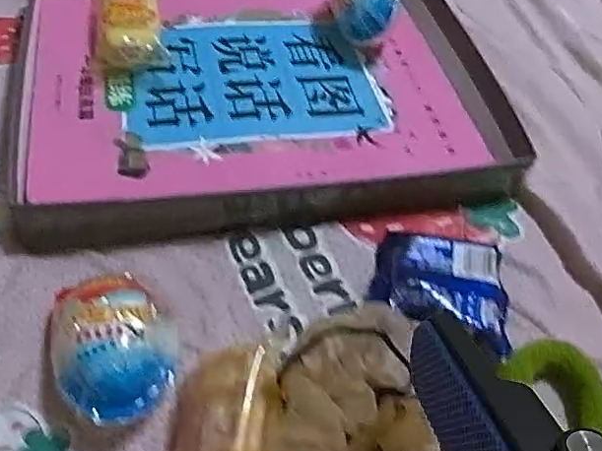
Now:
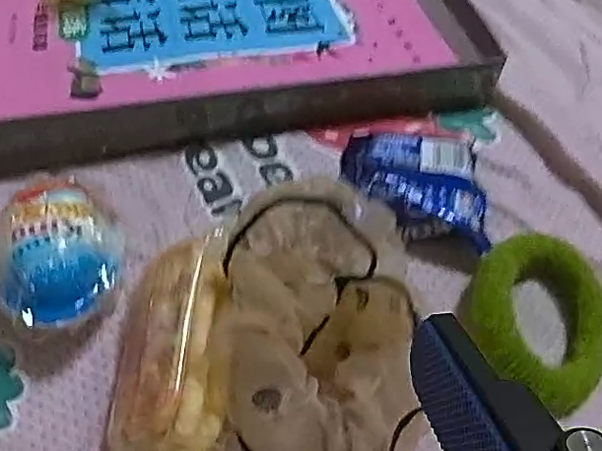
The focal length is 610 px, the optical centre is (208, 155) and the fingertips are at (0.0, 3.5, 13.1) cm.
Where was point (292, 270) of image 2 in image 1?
[340, 387]
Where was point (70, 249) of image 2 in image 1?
[134, 353]
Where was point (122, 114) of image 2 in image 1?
[172, 202]
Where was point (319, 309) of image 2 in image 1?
[360, 419]
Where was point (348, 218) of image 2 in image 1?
[393, 342]
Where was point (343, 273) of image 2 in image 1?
[383, 385]
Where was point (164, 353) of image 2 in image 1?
out of view
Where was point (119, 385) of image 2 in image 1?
out of view
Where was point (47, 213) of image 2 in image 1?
[112, 317]
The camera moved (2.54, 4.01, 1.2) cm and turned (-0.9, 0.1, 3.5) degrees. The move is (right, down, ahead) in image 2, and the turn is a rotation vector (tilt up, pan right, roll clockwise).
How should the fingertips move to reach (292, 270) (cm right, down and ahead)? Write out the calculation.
Match in image 1: (340, 387)
Lens distortion: too large to triangulate
Depth by eye ~ 19.5 cm
Right of the camera = (x - centre x) * depth / focal length = (292 - 208) * 19.5 / 610 = 2.7 cm
Down from the camera = (y - centre y) * depth / focal length = (270 - 155) * 19.5 / 610 = 3.7 cm
Offset = (right, down, depth) - fingertips = (2.7, 3.7, 19.5) - (0.0, 3.5, 13.1) = (2.7, 0.2, 6.4) cm
Would closing now pinch that exact spot? no
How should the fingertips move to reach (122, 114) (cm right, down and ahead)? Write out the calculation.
Match in image 1: (172, 202)
Lens distortion: small
Corrected for the turn = (172, 202) rotated by (0.9, -0.1, -3.5) degrees = (174, 195)
Parallax in y = 195 - 114 = 81 px
Pixels from centre = 195 - 155 = 40 px
Depth = (focal length * move down - pixels from centre * move ahead) / parallax = (610 * 4.01 - 40 * 1.2) / 81 = (2446.1 - 48) / 81 = 2398.1 / 81 = 29.6 cm
Right of the camera = (x - centre x) * depth / focal length = (122 - 208) * 29.6 / 610 = -4.2 cm
Down from the camera = (y - centre y) * depth / focal length = (114 - 155) * 29.6 / 610 = -2.0 cm
Offset = (right, down, depth) - fingertips = (-4.2, -2.0, 29.6) - (0.0, 3.5, 13.1) = (-4.2, -5.5, 16.5) cm
Would closing now pinch that exact spot? no
